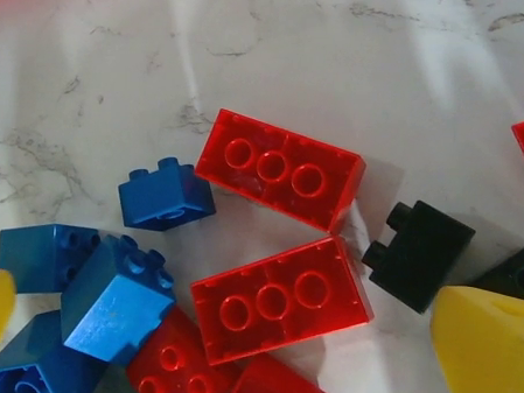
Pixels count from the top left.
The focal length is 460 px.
Explaining to a person looking back at the camera: is the blue brick @ column 42, row 255 on their right or left relative to the blue lego @ column 166, row 198? right
Reading this photo right to left, which comes first, the blue lego @ column 166, row 198 or the blue brick @ column 42, row 255? the blue lego
